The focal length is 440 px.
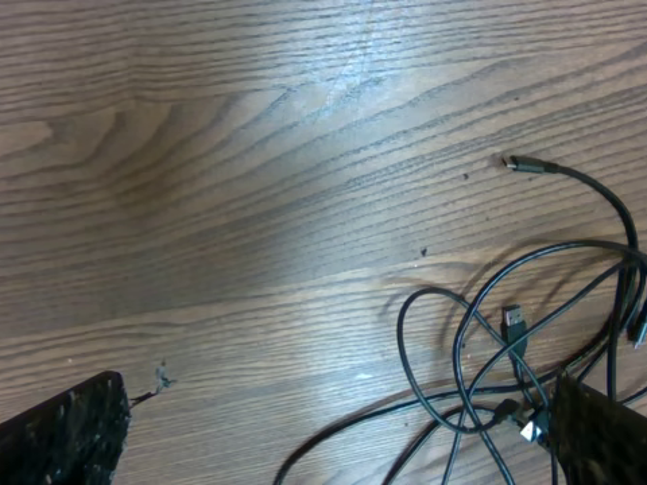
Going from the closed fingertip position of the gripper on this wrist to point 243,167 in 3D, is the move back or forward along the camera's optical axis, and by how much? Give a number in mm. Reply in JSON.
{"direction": "forward", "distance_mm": 168}

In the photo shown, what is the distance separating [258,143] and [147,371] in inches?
6.62

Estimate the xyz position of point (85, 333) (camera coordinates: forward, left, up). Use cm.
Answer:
(28.4, 15.1, -5.8)

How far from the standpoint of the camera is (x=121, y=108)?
24.7 cm

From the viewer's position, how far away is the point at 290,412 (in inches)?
12.59

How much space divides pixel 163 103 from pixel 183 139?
0.072 feet

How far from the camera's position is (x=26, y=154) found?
0.816 ft

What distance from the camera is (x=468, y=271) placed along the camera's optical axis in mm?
301

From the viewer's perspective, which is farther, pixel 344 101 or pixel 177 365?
pixel 177 365

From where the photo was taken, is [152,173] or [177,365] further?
[177,365]

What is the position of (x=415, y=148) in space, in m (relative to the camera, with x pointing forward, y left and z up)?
(0.271, -0.058, 0.058)

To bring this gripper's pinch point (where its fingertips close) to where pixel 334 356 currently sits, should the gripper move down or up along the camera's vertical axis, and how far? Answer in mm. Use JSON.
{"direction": "down", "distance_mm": 47}

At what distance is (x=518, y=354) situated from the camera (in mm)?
323

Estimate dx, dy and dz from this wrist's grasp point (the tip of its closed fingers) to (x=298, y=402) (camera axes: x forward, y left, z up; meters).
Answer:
(0.223, 0.022, -0.082)

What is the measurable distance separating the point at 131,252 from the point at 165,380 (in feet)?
0.30

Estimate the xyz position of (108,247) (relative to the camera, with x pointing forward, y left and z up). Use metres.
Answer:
(0.269, 0.129, -0.003)

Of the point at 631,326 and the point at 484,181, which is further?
the point at 631,326

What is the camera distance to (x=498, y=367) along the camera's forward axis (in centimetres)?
32.9

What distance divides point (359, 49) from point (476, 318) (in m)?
0.20

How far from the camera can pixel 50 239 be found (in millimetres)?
264

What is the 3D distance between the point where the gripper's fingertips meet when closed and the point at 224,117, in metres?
0.20

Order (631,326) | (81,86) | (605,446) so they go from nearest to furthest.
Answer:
(605,446) → (81,86) → (631,326)

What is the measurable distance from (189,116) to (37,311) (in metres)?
0.15

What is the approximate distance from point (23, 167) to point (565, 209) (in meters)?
0.34

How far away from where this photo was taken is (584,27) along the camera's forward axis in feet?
0.85

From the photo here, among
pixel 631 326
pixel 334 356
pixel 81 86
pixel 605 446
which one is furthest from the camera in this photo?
pixel 631 326

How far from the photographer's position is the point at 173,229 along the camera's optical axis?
0.886 feet
